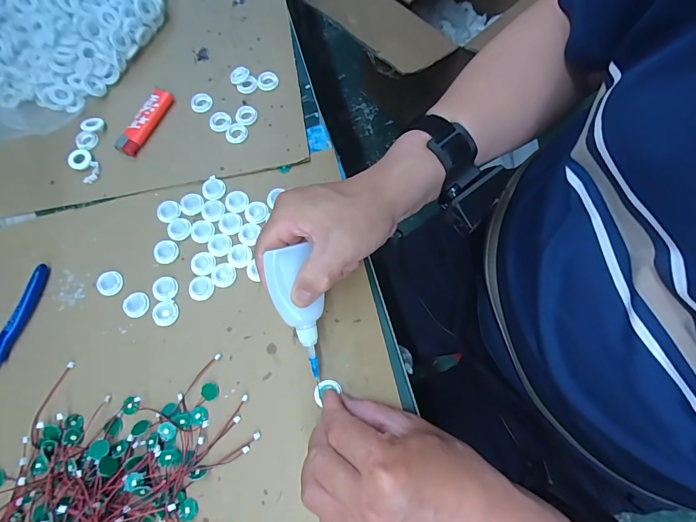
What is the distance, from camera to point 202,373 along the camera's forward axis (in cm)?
32.6

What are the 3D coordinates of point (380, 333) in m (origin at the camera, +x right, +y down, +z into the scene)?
(0.029, 0.064, 0.331)

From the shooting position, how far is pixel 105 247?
0.365 m

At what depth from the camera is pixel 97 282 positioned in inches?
13.82

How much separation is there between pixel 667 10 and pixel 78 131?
51.0 centimetres

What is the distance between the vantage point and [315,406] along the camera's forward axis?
0.316 m

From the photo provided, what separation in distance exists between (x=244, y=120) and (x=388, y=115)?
0.939 m

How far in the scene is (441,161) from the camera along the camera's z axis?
0.306 m

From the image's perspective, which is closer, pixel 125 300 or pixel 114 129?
pixel 125 300

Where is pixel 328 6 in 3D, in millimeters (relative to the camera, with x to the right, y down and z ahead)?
(-43, -570, 836)

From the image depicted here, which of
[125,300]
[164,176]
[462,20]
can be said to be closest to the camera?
[125,300]

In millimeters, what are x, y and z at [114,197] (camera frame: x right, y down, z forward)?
(-241, -66, 385)

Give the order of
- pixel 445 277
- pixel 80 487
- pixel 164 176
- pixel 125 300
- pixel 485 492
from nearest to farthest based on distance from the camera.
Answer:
pixel 485 492
pixel 80 487
pixel 125 300
pixel 164 176
pixel 445 277

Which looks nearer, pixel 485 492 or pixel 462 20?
pixel 485 492

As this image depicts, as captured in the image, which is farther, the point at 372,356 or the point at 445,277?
the point at 445,277

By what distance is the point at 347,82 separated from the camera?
1312 millimetres

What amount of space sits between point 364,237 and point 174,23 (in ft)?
1.291

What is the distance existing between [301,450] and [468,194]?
0.253m

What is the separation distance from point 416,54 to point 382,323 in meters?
0.968

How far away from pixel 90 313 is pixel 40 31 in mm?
329

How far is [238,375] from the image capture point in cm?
32.5

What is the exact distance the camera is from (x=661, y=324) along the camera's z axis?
240 millimetres

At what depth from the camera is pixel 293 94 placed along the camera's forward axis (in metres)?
0.408
